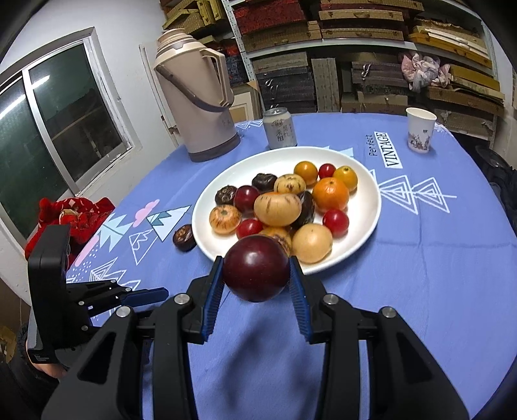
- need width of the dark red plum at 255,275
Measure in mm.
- Just about 38 mm.
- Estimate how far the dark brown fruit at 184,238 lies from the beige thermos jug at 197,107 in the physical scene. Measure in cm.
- approx 32.5 cm
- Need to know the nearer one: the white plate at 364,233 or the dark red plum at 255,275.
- Pretty sure it's the dark red plum.
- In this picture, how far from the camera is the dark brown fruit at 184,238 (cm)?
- It's about 26.9 cm away.
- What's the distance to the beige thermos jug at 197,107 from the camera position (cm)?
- Roughly 41.2 cm from the viewpoint.
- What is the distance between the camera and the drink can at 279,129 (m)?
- It's about 0.388 m away.
